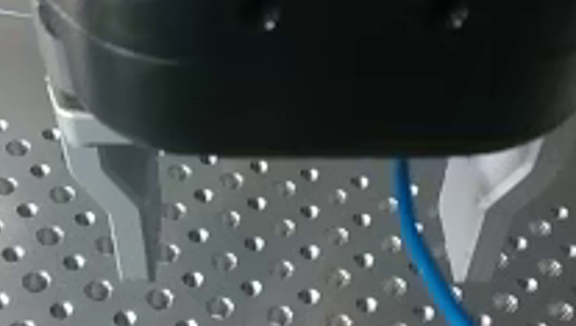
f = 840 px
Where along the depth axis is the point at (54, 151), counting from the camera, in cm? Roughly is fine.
31 centimetres
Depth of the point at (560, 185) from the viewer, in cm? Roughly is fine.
35 centimetres
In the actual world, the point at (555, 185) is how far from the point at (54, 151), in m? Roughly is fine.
0.20 metres
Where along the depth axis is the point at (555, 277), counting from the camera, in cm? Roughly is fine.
31 centimetres
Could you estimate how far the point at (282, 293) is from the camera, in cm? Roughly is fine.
28 centimetres
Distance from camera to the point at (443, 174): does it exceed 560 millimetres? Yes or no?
no
